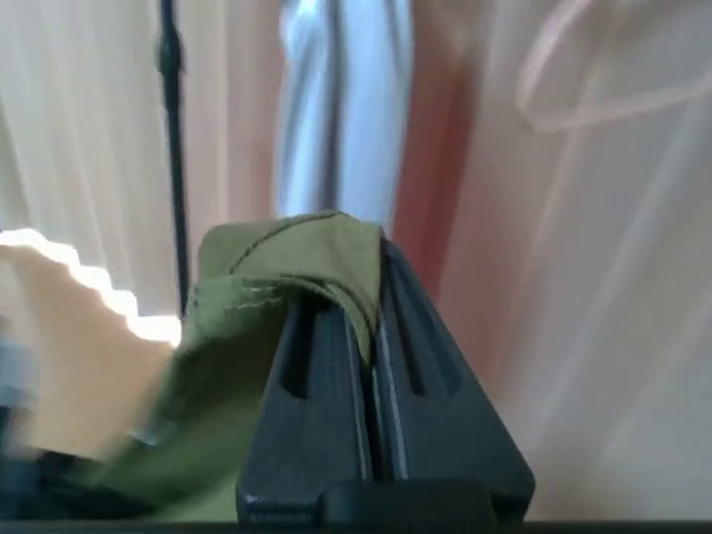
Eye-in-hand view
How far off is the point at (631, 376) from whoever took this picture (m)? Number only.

0.631

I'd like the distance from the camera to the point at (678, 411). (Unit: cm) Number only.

62.3

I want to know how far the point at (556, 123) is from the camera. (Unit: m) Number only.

0.543

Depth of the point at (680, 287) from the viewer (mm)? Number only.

556

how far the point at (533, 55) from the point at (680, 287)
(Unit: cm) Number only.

30.4

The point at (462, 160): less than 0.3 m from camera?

no

